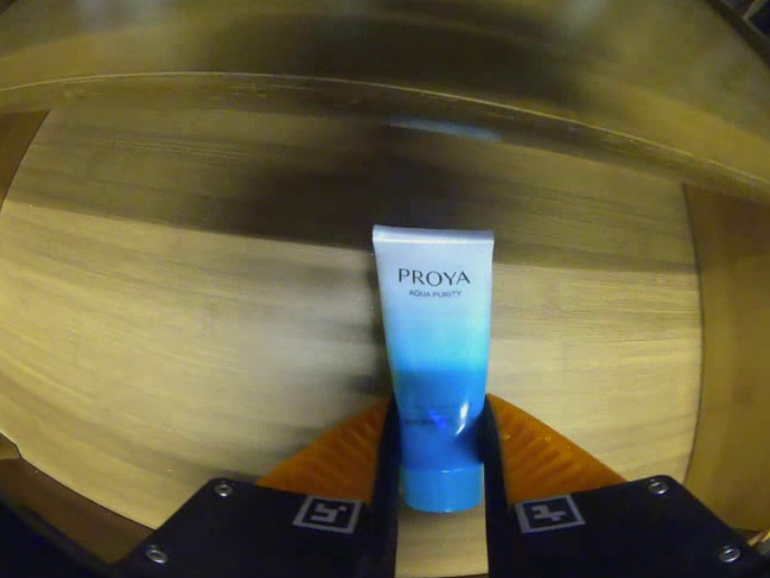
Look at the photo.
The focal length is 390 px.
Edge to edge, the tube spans 3.3 cm.
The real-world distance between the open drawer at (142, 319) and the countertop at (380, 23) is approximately 18.9 cm.
